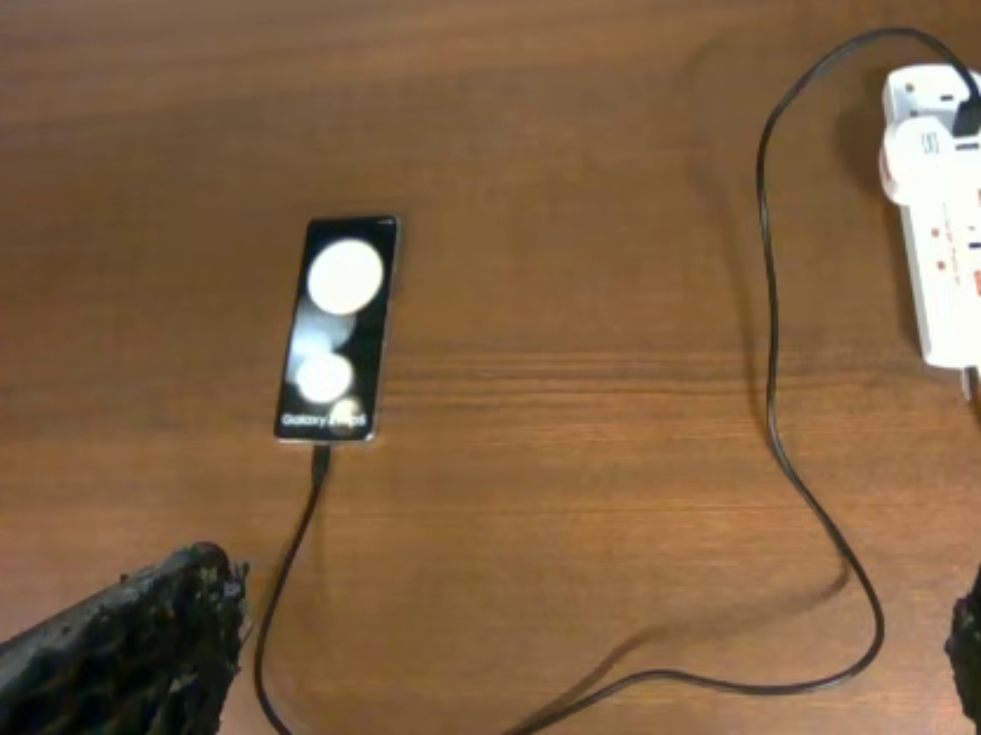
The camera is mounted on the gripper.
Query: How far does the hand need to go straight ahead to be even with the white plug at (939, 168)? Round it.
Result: 0.39 meters
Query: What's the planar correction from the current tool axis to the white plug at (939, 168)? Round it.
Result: right 0.20 meters and down 0.04 meters
